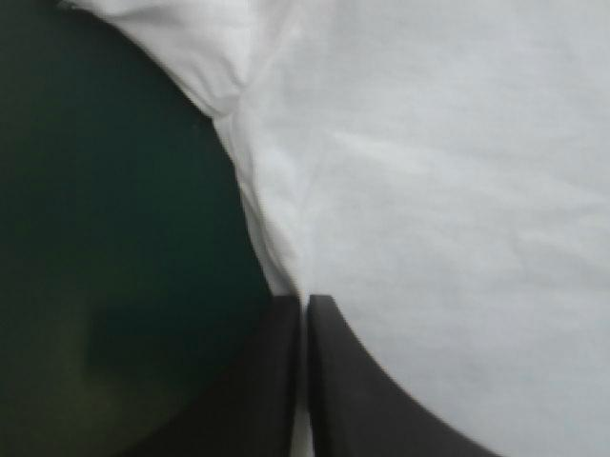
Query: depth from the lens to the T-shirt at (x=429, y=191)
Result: 12.3 centimetres
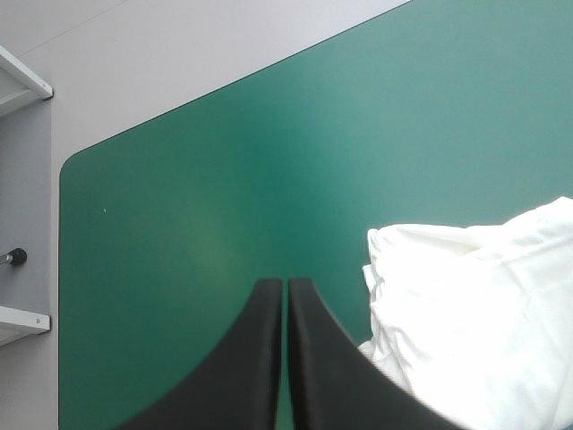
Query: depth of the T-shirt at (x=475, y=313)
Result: 40.4 centimetres
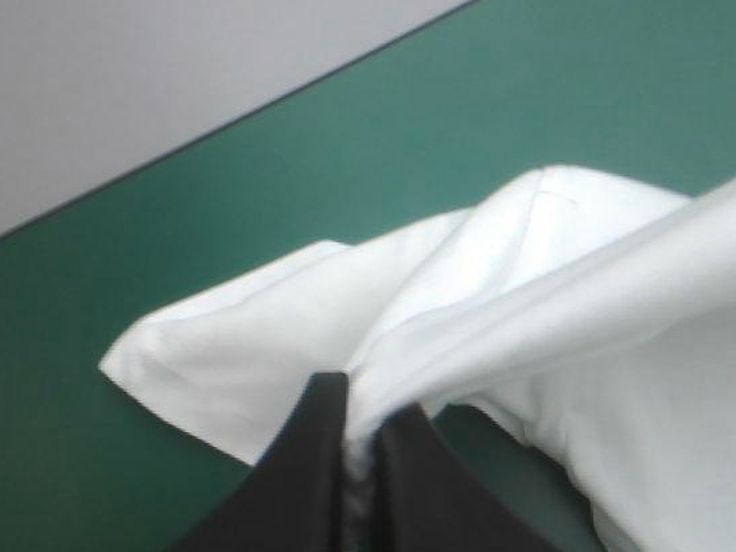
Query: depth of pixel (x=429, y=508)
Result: 7.6 centimetres
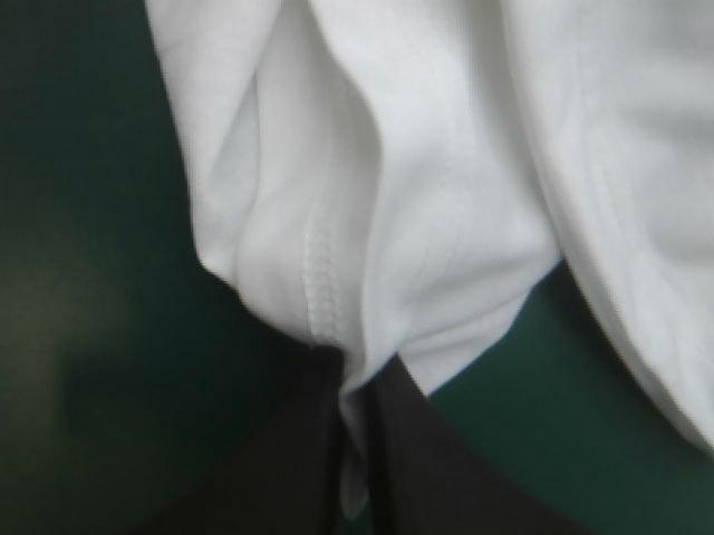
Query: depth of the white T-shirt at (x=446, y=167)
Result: 11.6 centimetres
